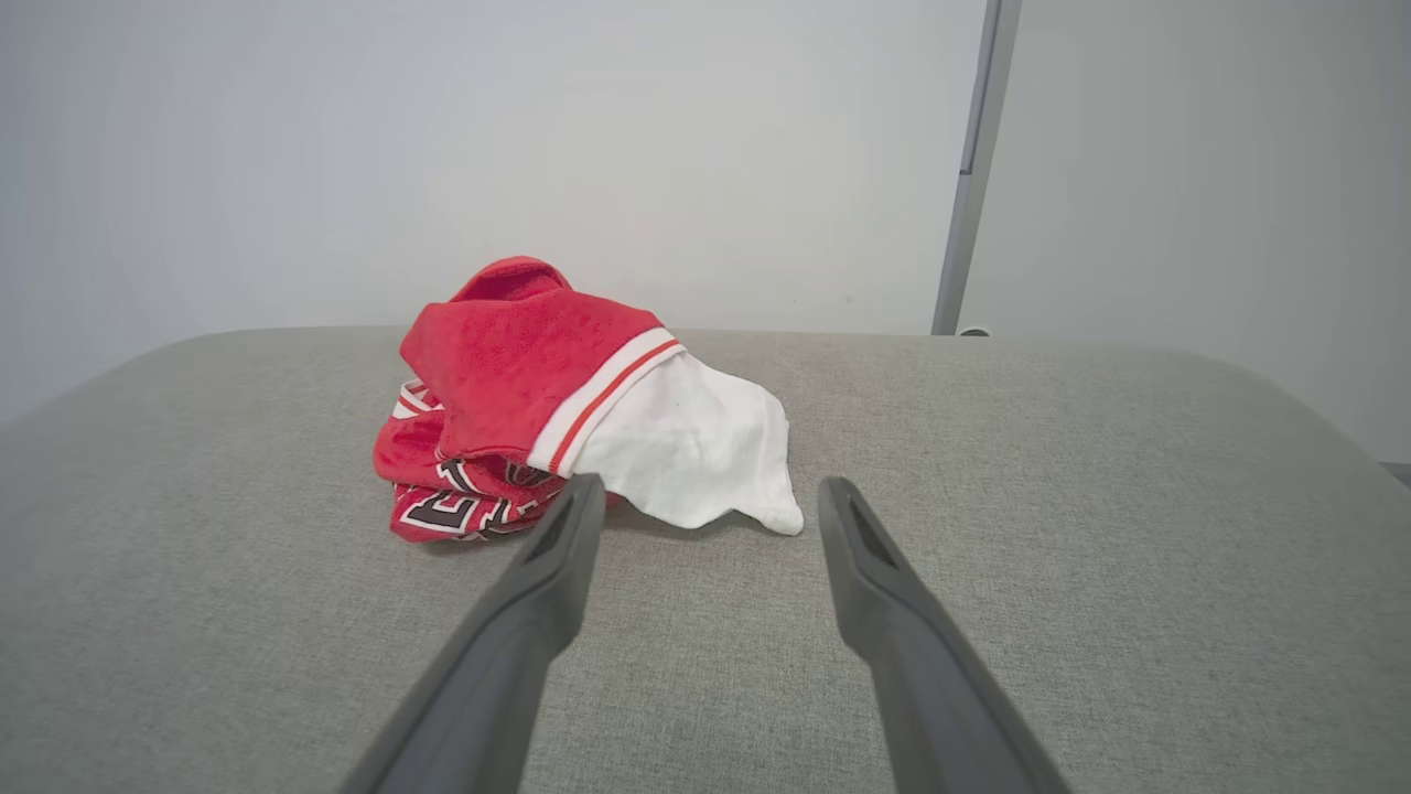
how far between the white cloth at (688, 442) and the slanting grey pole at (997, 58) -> about 52.4 cm
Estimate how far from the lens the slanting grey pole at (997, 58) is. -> about 52.1 cm
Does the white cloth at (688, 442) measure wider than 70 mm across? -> yes
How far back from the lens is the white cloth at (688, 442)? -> about 26.1 cm
